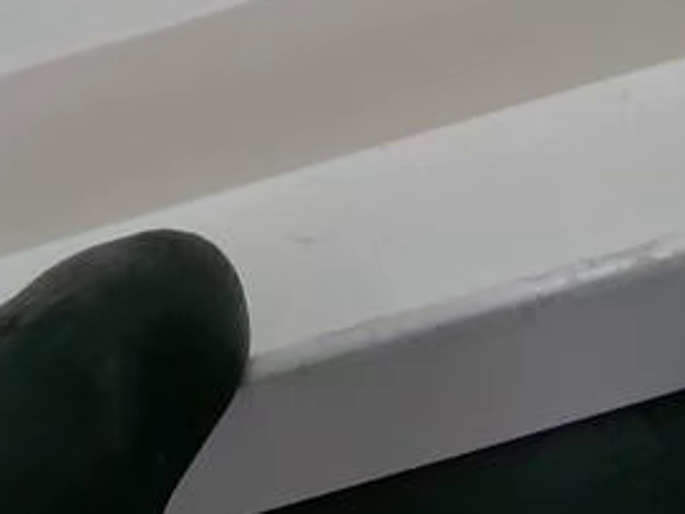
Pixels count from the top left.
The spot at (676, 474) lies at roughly 115 mm from the camera.
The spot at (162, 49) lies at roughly 121 mm from the camera.
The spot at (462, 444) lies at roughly 116 mm from the camera.
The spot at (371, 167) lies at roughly 134 mm from the camera.
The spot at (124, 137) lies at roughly 129 mm from the camera.
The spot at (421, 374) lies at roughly 102 mm from the camera.
